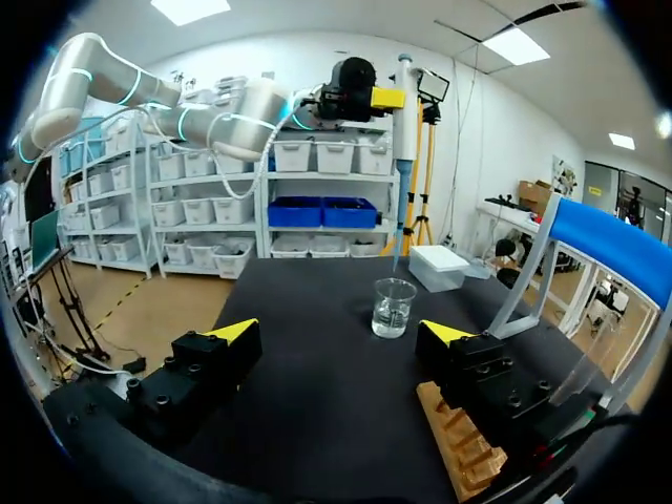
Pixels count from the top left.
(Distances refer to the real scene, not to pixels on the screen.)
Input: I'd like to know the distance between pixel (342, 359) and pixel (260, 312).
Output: The distance of pixel (342, 359) from pixel (260, 312) is about 18.1 centimetres.
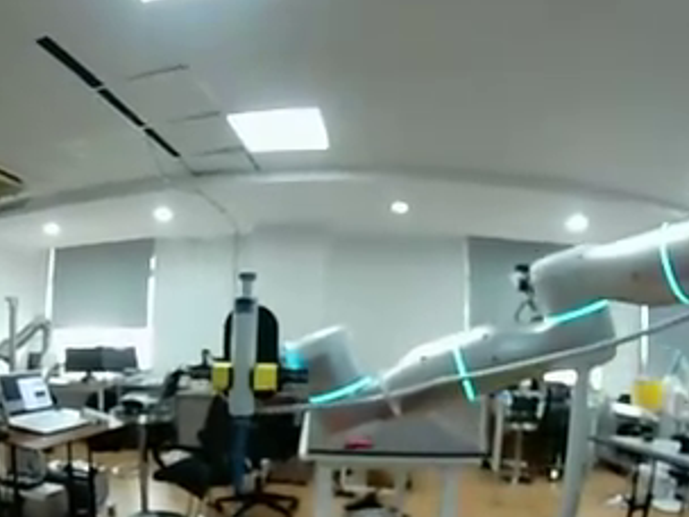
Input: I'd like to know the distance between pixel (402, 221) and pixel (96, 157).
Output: The distance of pixel (402, 221) from pixel (96, 157) is about 304.8 centimetres.
